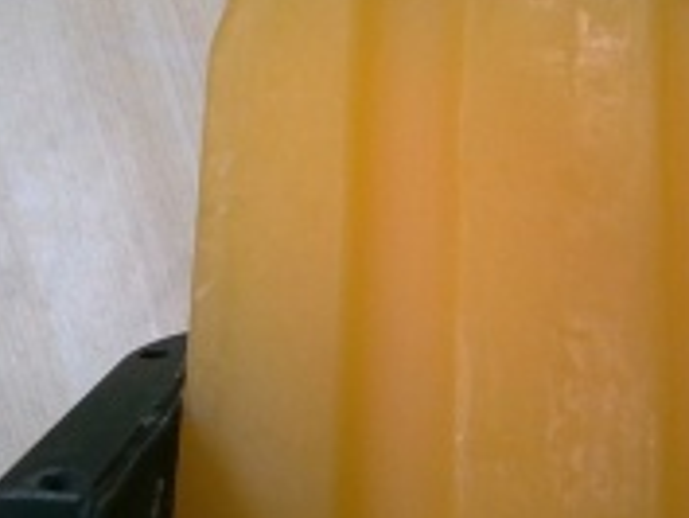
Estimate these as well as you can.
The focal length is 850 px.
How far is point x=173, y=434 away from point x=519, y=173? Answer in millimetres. 39
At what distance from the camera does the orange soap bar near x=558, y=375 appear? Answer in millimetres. 71
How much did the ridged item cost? Can't tell from the photo.
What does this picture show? A close-up of a translucent orange, ridged object in front of a pale, wood-like surface, with a black gripper part at the lower left.
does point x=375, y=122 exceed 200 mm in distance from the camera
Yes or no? no
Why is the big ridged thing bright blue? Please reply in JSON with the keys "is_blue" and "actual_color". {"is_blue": false, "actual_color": "orange"}
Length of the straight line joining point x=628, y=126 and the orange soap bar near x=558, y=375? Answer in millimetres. 24
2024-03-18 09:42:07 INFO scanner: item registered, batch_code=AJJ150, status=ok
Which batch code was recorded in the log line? The batch code recorded was AJJ150.
